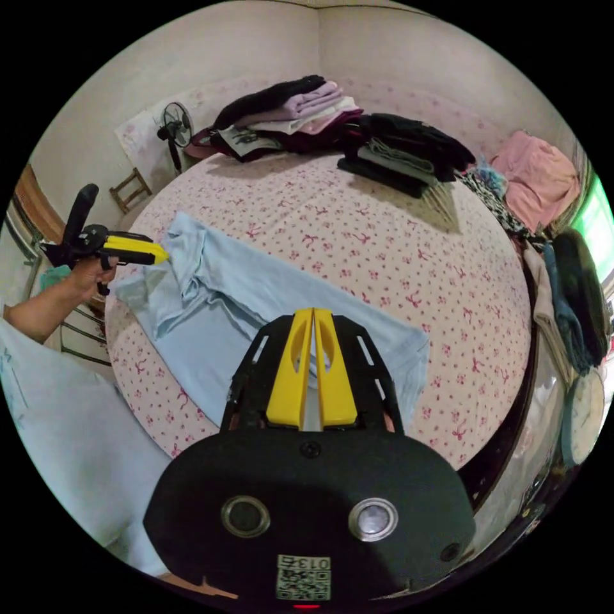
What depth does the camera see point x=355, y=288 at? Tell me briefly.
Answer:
I'd say 24.3 cm.
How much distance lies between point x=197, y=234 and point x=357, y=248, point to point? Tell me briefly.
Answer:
Just about 30.9 cm.
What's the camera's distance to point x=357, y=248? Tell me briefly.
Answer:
It's 27.3 cm away.
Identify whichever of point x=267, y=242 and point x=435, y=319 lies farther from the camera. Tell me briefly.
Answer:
Point x=267, y=242, by depth.
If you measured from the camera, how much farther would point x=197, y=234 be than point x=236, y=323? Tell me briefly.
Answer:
It's 8.0 cm farther away.
